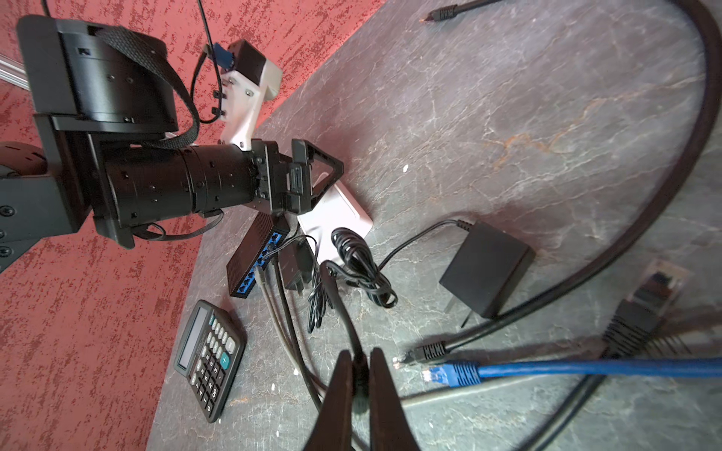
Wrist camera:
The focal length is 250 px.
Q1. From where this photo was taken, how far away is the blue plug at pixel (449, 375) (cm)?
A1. Maybe 16.7 centimeters.

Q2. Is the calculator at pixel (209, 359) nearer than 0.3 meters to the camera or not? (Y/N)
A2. N.

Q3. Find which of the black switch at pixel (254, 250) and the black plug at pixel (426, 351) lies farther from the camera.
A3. The black switch is more distant.

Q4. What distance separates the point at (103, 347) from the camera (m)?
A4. 0.565 meters.

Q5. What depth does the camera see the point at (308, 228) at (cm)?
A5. I'd estimate 31.6 centimeters.

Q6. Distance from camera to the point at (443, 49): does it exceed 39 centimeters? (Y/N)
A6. N.

